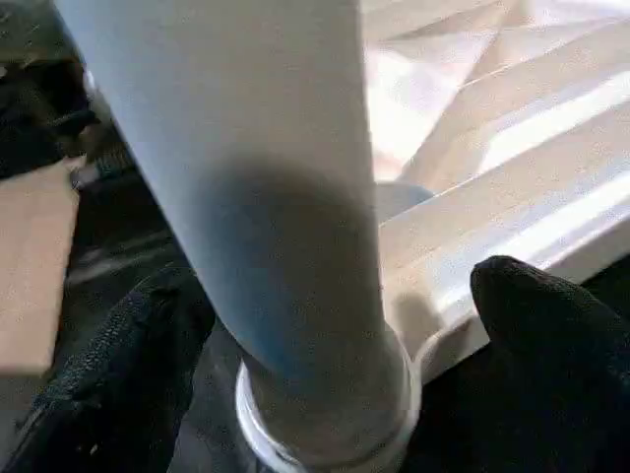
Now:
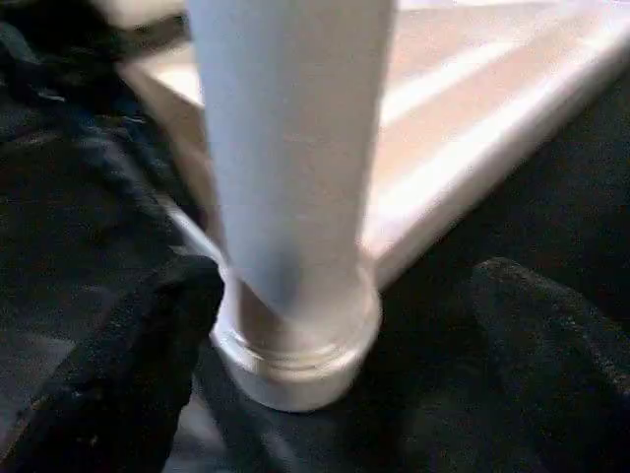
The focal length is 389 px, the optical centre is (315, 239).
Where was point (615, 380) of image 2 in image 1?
on the gripper
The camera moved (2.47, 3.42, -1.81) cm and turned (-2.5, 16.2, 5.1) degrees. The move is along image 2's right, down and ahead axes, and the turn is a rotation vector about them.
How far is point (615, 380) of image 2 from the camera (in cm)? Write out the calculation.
Same point in image 1: it moves with the camera, so can't triangulate
Estimated depth ≈ 5.6 cm
